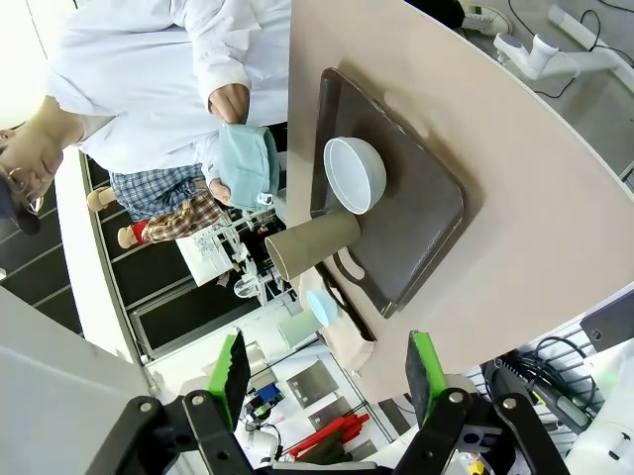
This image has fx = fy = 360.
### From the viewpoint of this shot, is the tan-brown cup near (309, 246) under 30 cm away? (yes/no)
No.

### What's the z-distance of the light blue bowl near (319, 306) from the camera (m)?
It's about 0.950 m away.

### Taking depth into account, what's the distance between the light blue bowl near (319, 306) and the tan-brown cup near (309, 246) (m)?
Roughly 0.382 m in a straight line.

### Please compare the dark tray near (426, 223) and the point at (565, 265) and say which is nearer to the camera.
That's the point at (565, 265).

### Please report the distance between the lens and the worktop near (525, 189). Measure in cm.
Approximately 31.0 cm.

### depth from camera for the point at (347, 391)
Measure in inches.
Looks like 176.5 in.

